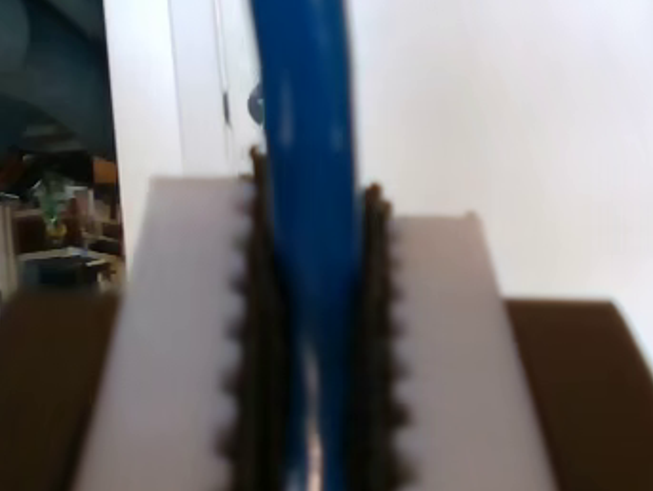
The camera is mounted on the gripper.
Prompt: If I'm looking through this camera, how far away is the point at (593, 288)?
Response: The depth is 1.68 meters.

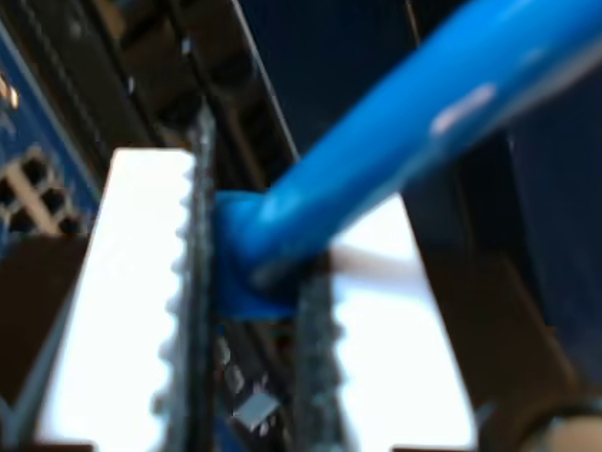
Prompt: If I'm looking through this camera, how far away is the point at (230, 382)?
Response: The depth is 0.40 meters.

